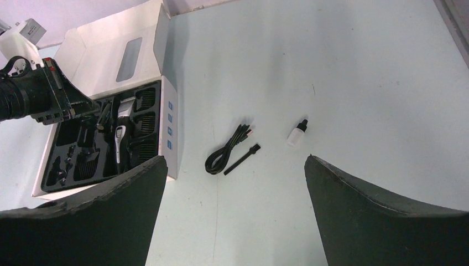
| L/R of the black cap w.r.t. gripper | Right. |
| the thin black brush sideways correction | Right: 1 cm. |
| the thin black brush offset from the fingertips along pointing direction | 15 cm. |
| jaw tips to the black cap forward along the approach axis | 19 cm. |
